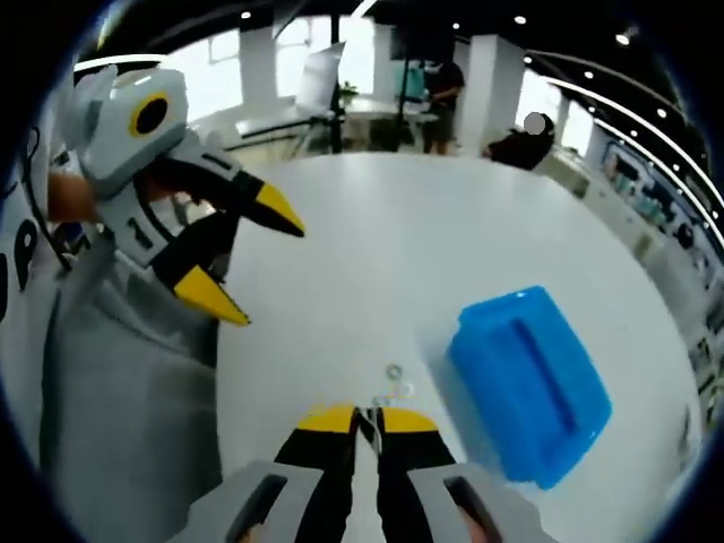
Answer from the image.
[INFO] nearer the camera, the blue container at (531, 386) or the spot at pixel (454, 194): blue container at (531, 386)
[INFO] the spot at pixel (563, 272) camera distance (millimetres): 318
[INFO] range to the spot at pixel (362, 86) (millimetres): 3008
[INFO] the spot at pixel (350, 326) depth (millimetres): 234
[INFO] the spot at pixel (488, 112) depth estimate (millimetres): 2602
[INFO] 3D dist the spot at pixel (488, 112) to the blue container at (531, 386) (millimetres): 4093
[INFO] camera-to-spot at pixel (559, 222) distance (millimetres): 454
